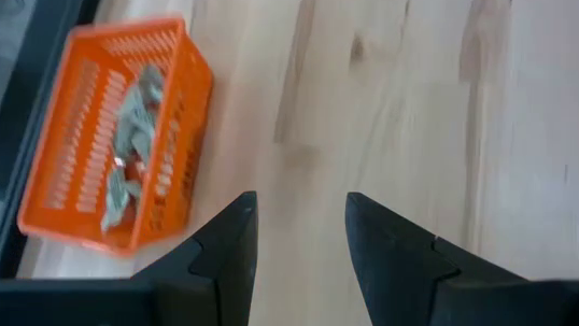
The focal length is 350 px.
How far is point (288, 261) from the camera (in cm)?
21.2
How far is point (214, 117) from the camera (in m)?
0.261
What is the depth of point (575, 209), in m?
0.162
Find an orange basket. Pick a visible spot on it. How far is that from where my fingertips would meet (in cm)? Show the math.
Where the fingertips would meet: pixel (303, 207), depth ~ 11.0 cm
Orange basket: pixel (111, 52), depth ~ 27.5 cm
Forward = object depth - fingertip depth = 27.5 - 11.0 = 16.5 cm
Right of the fingertips ~ -13.7 cm
Down from the fingertips ~ -9.4 cm
Total distance = sqrt(forward**2 + right**2 + down**2) = sqrt(16.5**2 + (-13.7)**2 + (-9.4)**2) = 23.4 cm
